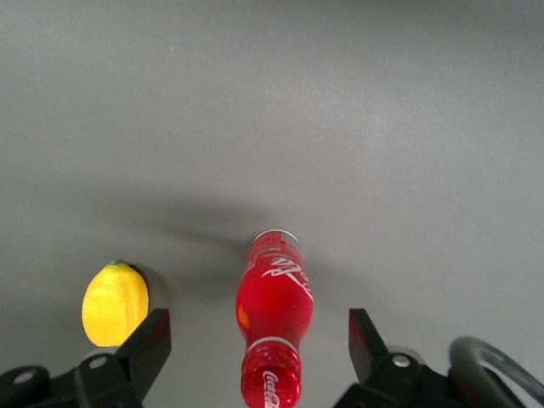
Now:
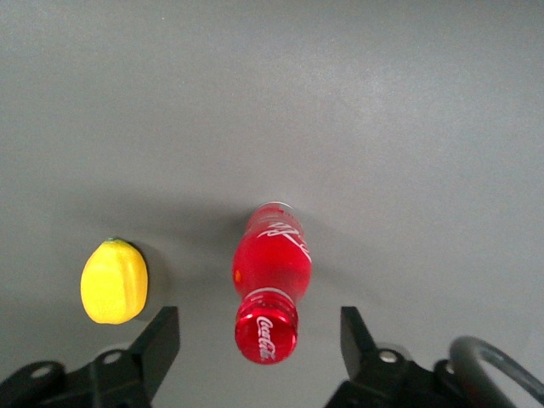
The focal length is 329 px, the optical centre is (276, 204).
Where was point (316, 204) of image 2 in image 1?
[317, 232]
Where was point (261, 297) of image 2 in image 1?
[266, 349]
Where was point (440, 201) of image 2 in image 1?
[439, 232]
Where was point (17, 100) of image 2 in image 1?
[24, 123]
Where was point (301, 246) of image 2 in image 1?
[303, 285]
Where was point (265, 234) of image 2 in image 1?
[269, 273]
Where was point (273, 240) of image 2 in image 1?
[277, 280]
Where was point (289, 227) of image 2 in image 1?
[292, 263]
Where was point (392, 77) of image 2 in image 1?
[395, 112]
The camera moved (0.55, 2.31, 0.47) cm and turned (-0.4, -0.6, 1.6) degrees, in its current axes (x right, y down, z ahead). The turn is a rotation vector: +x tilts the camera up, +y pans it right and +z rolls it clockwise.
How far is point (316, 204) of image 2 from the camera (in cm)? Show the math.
Same point in image 1: (317, 232)
Lens distortion: small
Without the rotation = (317, 232) rotated by (0.4, 0.6, -1.6) degrees = (321, 229)
Disparity in y = 229 − 204 = 25 px
Pixels from centre = 229 − 204 = 25 px
Depth = (focal length × move down − pixels from centre × move ahead) ÷ disparity = (329 × 2.31 − 25 × 0.47) ÷ 25 = (759.99 − 11.75) ÷ 25 = 748.24 ÷ 25 = 29.9 cm
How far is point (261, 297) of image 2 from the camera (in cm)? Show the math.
Same point in image 1: (266, 349)
Lens distortion: small
Without the rotation = (266, 349) rotated by (0.4, 0.6, -1.6) degrees = (273, 346)
Disparity in y = 346 − 297 = 49 px
Pixels from centre = 346 − 204 = 142 px
Depth = (focal length × move down − pixels from centre × move ahead) ÷ disparity = (329 × 2.31 − 142 × 0.47) ÷ 49 = (759.99 − 66.74) ÷ 49 = 693.25 ÷ 49 = 14.1 cm
